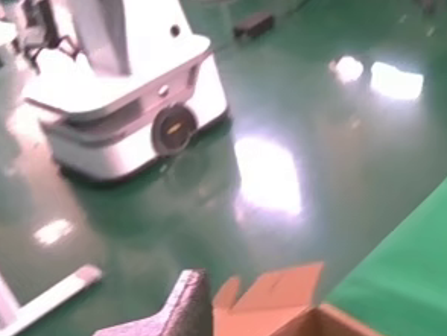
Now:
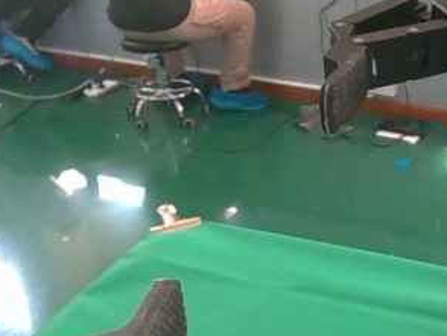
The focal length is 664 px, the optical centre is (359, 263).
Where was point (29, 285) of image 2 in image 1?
[322, 169]
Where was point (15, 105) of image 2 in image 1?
out of view
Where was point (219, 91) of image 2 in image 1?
out of view
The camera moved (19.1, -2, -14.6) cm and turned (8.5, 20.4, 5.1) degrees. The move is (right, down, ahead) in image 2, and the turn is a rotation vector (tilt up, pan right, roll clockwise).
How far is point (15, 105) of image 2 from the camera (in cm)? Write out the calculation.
In image 1: out of view, so can't triangulate
Estimated depth ≈ 339.7 cm
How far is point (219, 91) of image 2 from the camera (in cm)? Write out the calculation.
In image 1: out of view, so can't triangulate
Estimated depth ≈ 342.8 cm
